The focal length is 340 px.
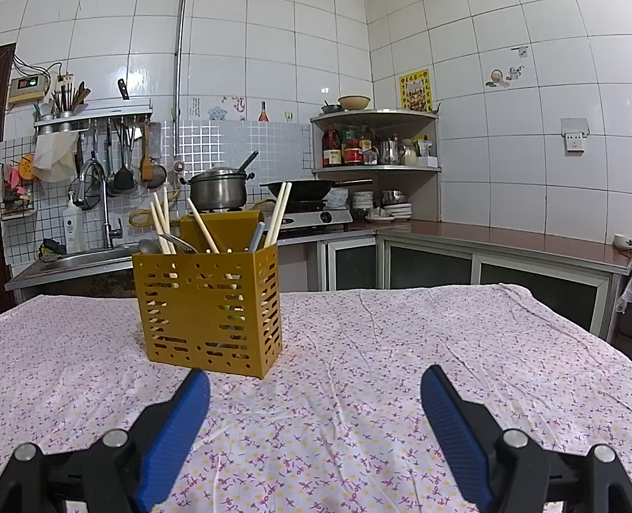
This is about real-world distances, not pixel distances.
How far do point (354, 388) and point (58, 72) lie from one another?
186.2cm

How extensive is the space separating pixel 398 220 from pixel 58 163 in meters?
1.826

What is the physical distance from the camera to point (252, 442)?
23.5 centimetres

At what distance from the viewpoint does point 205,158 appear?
1670mm

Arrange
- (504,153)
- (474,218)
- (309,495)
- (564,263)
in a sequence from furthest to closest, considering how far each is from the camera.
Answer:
1. (474,218)
2. (504,153)
3. (564,263)
4. (309,495)

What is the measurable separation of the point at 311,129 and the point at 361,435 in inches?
78.84

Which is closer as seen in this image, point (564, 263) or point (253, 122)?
point (564, 263)

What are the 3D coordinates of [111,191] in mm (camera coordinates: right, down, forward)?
(-919, -309, 1324)

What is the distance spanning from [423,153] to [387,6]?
4.004 ft

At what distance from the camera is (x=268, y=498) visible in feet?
0.585

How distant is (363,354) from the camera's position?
38.0 centimetres

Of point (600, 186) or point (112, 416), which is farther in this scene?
point (600, 186)

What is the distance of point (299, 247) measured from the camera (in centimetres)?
145.7

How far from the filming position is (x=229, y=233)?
400 millimetres

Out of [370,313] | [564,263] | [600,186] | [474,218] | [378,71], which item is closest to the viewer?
[370,313]

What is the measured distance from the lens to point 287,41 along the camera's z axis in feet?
6.015

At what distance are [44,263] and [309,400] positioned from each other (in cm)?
135.6

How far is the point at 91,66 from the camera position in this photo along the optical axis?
1.244 m

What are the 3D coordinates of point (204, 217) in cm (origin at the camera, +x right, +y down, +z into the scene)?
(-13.8, -4.9, 40.8)

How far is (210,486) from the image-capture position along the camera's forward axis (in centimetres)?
18.6

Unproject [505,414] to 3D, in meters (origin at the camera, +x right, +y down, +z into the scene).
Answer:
(0.163, 0.133, 0.237)

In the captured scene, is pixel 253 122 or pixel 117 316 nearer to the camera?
pixel 117 316

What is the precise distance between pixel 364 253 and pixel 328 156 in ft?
2.451
